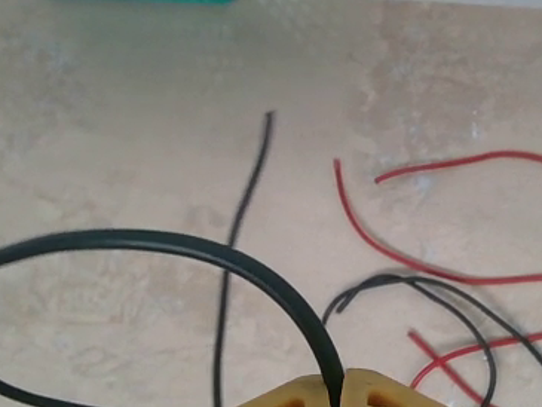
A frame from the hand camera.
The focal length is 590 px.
Q1. Does the gap between the lens and pixel <407, 216> exceed 100 mm? Return a boolean.
A1. True

Q2. Depth of pixel <0, 229> from the viewer? Answer in a sentence.
A2. Relative to the camera, pixel <0, 229> sits at a depth of 480 mm.

Q3. Quick one: depth of pixel <198, 55>? Answer in a sentence.
A3. Measured from the camera, pixel <198, 55> is 433 mm away.

Q4. Distance between pixel <24, 43> and pixel <495, 183> please
Answer in a sentence.
A4. The 3D distance between pixel <24, 43> and pixel <495, 183> comes to 398 mm.

Q5. How much distance lies between pixel <308, 60> and pixel <260, 85>, point to point? Answer in a sentence.
A5. Pixel <260, 85> lies at a distance from pixel <308, 60> of about 38 mm.

Q6. What's the as-the-crow-flies distance from pixel <0, 229> to pixel <407, 216>? Answer in a sentence.
A6. The segment joining pixel <0, 229> and pixel <407, 216> has a length of 320 mm.

Q7. the depth at pixel <308, 60>? Answer in a sentence.
A7. The z-distance from the camera to pixel <308, 60> is 396 mm.

